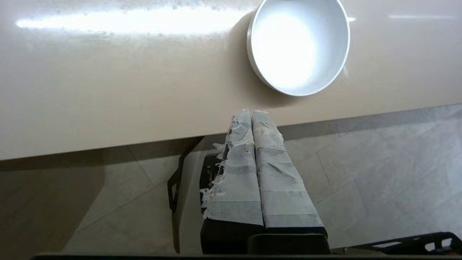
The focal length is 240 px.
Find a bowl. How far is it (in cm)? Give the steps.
Location: (299, 28)
Opposite edges: (247, 48), (348, 48)
Apparent span = 348 - 247 = 101 px
Actual span ≈ 11.6 cm
Depth = focal length * actual span / apparent span = 240 * 11.6 / 101 = 27.6 cm
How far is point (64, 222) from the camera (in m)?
0.70
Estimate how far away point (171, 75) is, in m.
0.29
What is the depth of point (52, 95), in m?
0.26
